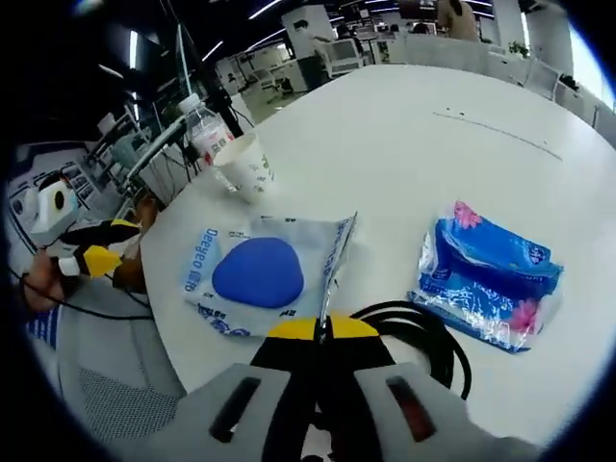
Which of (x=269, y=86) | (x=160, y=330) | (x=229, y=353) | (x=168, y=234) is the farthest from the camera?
(x=269, y=86)

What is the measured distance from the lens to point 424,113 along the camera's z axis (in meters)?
0.314

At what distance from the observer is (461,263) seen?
12.4 cm

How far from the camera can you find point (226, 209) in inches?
11.74

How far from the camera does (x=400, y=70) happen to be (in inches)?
23.38

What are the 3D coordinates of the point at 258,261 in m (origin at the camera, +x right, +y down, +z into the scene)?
(-0.060, 0.036, 0.197)

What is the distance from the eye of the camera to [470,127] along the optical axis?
25.2 cm

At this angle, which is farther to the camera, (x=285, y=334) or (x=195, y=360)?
(x=195, y=360)

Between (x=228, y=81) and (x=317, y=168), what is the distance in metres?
5.464

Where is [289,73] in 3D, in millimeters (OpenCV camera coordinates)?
(-585, -3097, 3295)

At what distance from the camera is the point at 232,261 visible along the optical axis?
0.207 meters

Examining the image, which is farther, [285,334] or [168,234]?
[168,234]

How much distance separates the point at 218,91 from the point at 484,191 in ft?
2.268

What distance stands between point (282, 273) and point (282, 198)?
0.392 ft

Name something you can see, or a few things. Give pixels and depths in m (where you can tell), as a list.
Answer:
- round blue lid (258,275): 0.186 m
- crinkly blue tissue packet (489,275): 0.110 m
- coiled black cable (413,338)

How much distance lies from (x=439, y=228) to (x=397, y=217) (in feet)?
0.203

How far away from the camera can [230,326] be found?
0.166 metres

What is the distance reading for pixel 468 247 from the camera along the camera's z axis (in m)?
0.123
